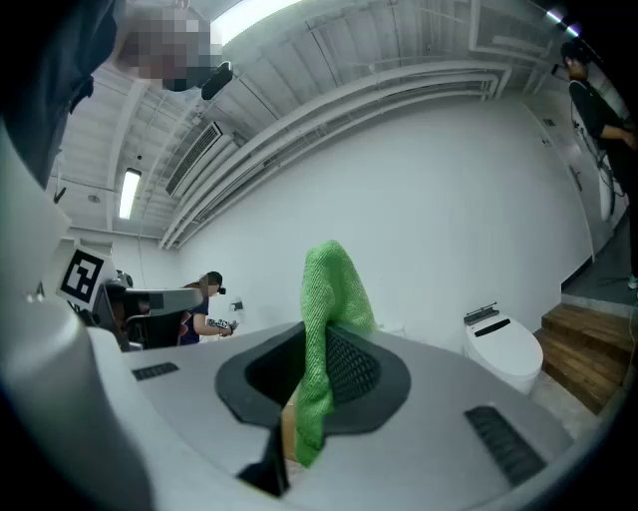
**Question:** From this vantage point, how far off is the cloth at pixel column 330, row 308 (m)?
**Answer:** Roughly 0.102m

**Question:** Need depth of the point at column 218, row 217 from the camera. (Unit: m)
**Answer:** Roughly 2.224m

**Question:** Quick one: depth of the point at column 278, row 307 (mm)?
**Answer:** Roughly 1550mm

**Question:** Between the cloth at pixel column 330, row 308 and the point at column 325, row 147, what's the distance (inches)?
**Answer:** Roughly 74.0in

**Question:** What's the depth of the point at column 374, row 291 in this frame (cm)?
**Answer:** Roughly 118.0cm

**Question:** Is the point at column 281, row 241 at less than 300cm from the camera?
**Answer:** Yes

